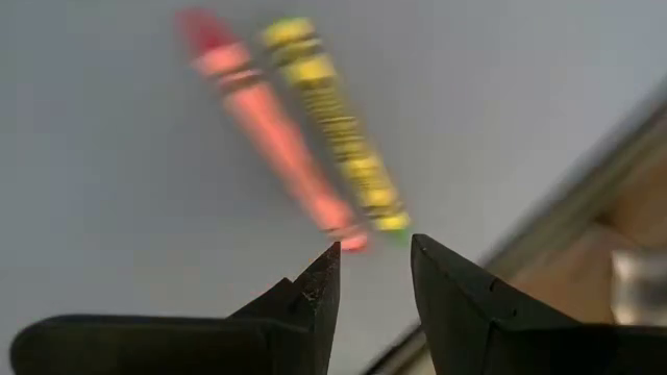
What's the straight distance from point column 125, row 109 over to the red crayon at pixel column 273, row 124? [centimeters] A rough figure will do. About 4 cm, straight-line.
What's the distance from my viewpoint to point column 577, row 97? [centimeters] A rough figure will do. Maybe 14 cm.
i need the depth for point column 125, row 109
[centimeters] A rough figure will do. I'd estimate 9 cm.
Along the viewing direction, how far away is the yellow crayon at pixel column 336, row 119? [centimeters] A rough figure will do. I'd say 11 cm.
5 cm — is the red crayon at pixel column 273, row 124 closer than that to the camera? no
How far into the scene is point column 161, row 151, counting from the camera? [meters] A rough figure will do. Roughly 0.10 m from the viewpoint.
